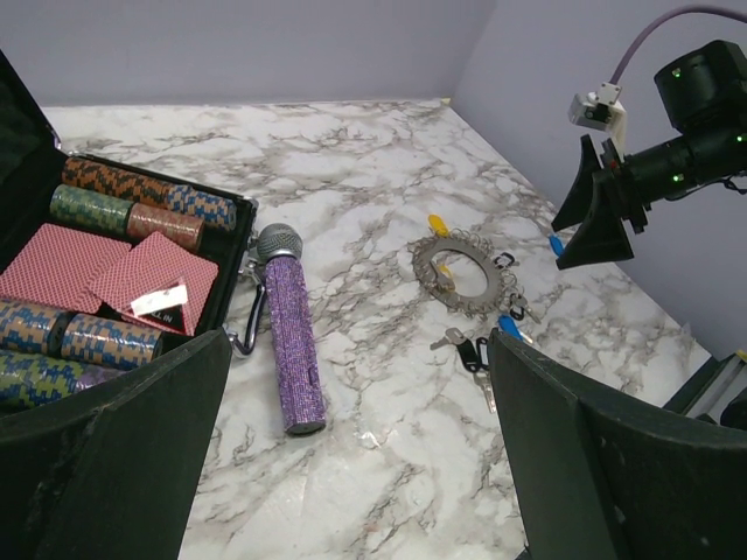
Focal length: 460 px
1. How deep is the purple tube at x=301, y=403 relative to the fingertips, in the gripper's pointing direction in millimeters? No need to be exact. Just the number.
95
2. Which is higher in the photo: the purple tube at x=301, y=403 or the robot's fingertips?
the robot's fingertips
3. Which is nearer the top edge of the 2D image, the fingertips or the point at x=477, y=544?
the fingertips
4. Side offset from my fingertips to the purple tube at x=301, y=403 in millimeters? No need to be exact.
59 left
